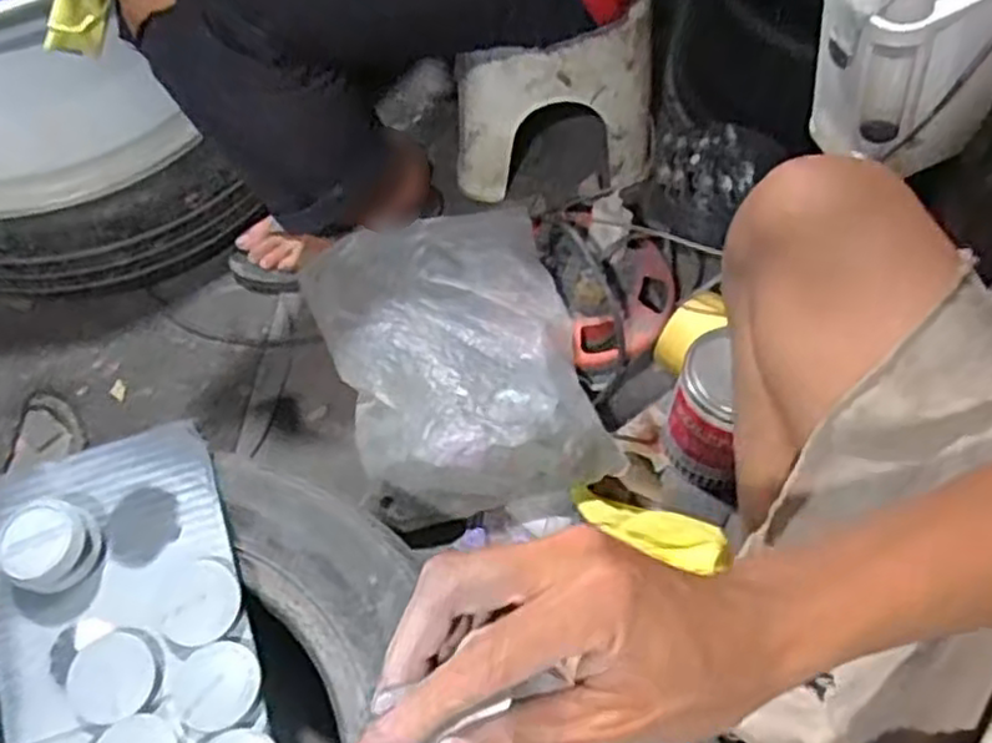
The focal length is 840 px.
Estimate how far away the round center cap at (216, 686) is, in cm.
56.6
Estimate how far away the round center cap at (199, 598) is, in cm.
58.8
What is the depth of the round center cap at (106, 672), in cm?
57.1
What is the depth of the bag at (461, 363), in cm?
81.0
